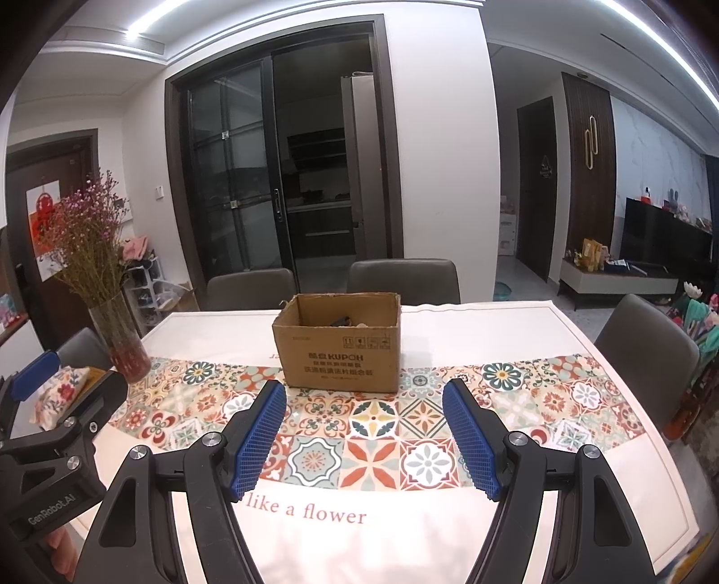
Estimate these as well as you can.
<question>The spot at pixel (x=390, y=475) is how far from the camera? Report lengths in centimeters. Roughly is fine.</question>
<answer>36 cm.</answer>
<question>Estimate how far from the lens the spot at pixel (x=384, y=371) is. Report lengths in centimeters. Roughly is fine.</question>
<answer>50 cm.</answer>
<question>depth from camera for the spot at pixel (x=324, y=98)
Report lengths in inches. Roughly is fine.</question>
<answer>110 in.</answer>
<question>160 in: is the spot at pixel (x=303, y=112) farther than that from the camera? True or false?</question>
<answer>False.</answer>
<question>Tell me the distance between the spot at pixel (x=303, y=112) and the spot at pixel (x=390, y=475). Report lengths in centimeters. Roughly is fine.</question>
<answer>390 cm.</answer>
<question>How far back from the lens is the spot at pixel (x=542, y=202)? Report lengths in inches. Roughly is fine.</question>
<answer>101 in.</answer>
